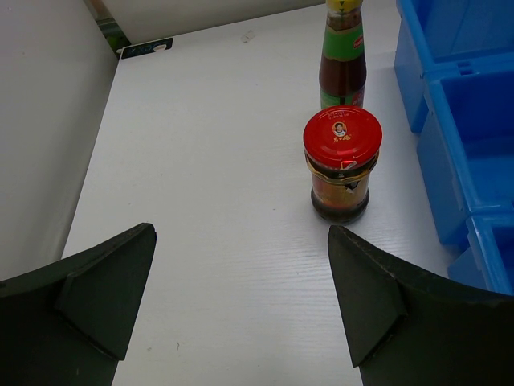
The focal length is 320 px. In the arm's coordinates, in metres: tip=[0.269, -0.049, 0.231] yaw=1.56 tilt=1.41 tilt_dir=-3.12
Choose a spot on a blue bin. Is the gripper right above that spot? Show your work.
Blue bin: at (484, 267)
Spot straight below the gripper: (286, 312)
Gap right in the image ≈ 0.153 m
Gap up in the image ≈ 0.008 m
Image right, in the arm's axes = (cos(yaw), sin(yaw)) = (cos(1.56), sin(1.56)) = (0.011, 1.000)
Image up, in the arm's axes = (-sin(yaw), cos(yaw)) = (-1.000, 0.011)
Move = gap right × image right + gap up × image up = 0.153 × (0.011, 1.000) + 0.008 × (-1.000, 0.011) = (-0.006, 0.153) m
Goal = tip + move = (0.269, -0.049) + (-0.006, 0.153) = (0.263, 0.104) m
Length of the move = √((-0.006)² + 0.153²) = 0.153 m
Lined up (within 0.02 m)? 0.153 ≥ 0.02, so no
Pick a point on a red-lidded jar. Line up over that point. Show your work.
Red-lidded jar: at (343, 134)
Spot straight below the gripper: (286, 312)
Gap right in the image ≈ 0.069 m
Gap up in the image ≈ 0.120 m
Image right, in the arm's axes = (cos(yaw), sin(yaw)) = (cos(1.56), sin(1.56)) = (0.011, 1.000)
Image up, in the arm's axes = (-sin(yaw), cos(yaw)) = (-1.000, 0.011)
Move = gap right × image right + gap up × image up = 0.069 × (0.011, 1.000) + 0.120 × (-1.000, 0.011) = (-0.119, 0.070) m
Goal = tip + move = (0.269, -0.049) + (-0.119, 0.070) = (0.150, 0.021) m
Length of the move = √((-0.119)² + 0.070²) = 0.138 m
Already lined up (within 0.02 m)? 0.138 ≥ 0.02, so no
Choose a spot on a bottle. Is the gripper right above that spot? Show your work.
Bottle: at (343, 59)
Spot straight below the gripper: (286, 312)
Gap right in the image ≈ 0.083 m
Gap up in the image ≈ 0.222 m
Image right, in the arm's axes = (cos(yaw), sin(yaw)) = (cos(1.56), sin(1.56)) = (0.011, 1.000)
Image up, in the arm's axes = (-sin(yaw), cos(yaw)) = (-1.000, 0.011)
Move = gap right × image right + gap up × image up = 0.083 × (0.011, 1.000) + 0.222 × (-1.000, 0.011) = (-0.221, 0.085) m
Goal = tip + move = (0.269, -0.049) + (-0.221, 0.085) = (0.048, 0.036) m
Length of the move = √((-0.221)² + 0.085²) = 0.237 m
Lined up (within 0.02 m)? 0.237 ≥ 0.02, so no
